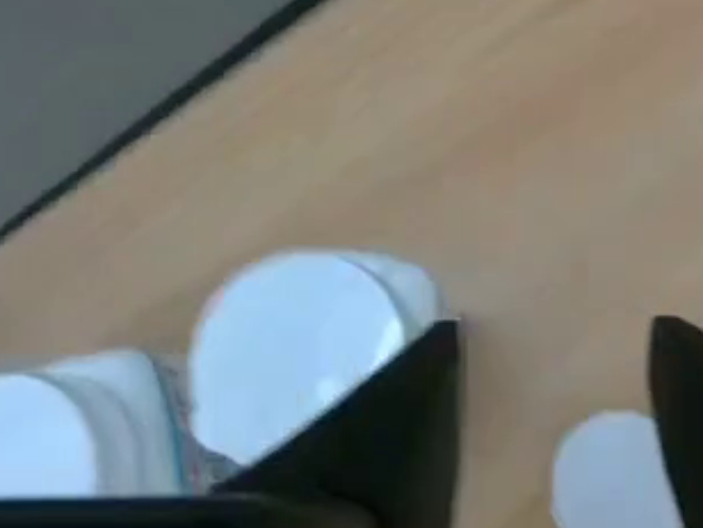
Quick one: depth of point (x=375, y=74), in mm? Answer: 225 millimeters
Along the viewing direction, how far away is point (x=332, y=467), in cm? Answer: 6.6 centimeters
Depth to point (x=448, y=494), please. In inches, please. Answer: 3.5 inches
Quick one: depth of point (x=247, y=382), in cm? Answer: 12.8 centimeters
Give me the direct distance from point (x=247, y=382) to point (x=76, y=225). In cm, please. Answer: 13.5 centimeters
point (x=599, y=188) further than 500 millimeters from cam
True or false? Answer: false
